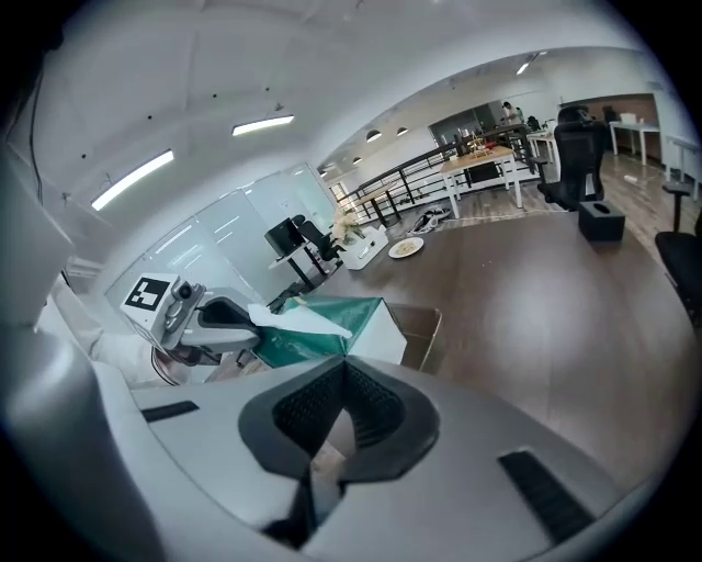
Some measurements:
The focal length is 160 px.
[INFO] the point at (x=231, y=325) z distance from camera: 161 mm
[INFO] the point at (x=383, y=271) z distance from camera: 648 mm
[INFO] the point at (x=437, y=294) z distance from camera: 409 mm
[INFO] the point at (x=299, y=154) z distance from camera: 3824 mm
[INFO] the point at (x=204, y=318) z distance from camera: 165 mm
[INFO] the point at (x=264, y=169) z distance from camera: 3210 mm
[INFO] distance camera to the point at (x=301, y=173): 3872 mm
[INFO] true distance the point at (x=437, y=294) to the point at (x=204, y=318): 481 mm
